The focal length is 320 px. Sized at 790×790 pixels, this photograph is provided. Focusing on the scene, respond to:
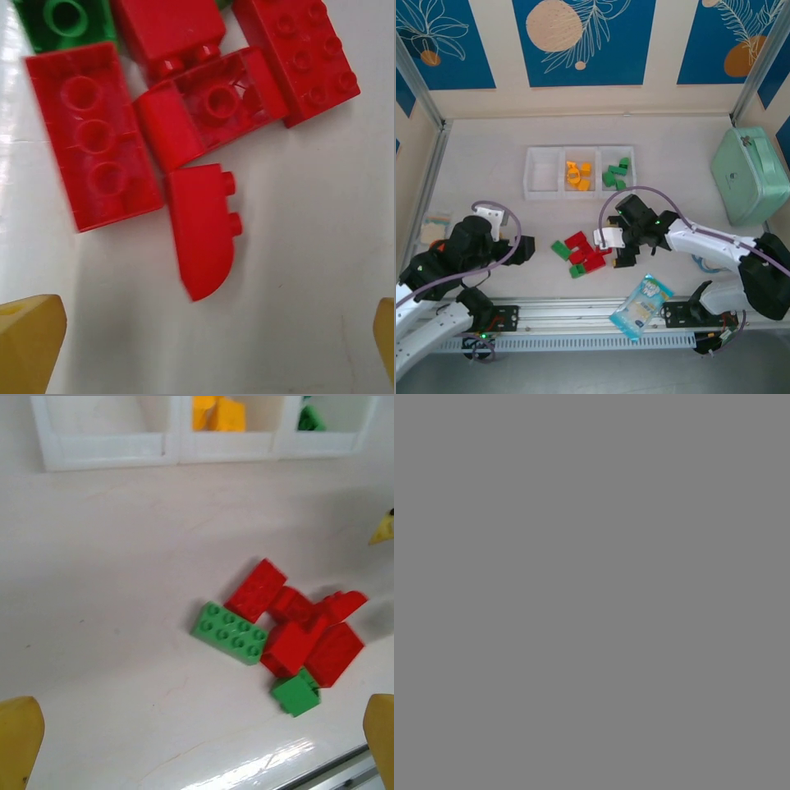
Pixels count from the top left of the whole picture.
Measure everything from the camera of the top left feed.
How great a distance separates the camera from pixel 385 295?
162mm

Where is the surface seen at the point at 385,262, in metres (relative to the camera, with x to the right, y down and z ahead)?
(0.099, 0.034, 0.162)

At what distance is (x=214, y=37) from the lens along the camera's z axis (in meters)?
0.118

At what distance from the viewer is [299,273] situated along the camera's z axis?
0.503 ft

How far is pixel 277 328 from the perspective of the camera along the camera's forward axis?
151 millimetres

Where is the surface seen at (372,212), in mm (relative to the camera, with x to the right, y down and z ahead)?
(91, 8, 161)

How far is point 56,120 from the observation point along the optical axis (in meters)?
0.116

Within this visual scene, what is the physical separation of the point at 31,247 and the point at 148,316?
0.056 meters

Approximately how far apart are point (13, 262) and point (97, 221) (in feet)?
0.143

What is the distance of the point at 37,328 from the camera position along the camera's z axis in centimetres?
8.4

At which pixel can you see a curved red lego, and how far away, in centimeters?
(202, 237), 11.5 centimeters

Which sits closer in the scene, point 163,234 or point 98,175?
point 98,175

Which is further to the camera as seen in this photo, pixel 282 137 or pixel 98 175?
pixel 282 137

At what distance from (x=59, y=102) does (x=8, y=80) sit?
35 millimetres

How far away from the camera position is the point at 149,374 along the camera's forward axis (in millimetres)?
141

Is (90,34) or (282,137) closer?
(90,34)

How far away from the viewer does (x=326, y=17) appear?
0.453 ft

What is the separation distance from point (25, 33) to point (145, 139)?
0.177 ft
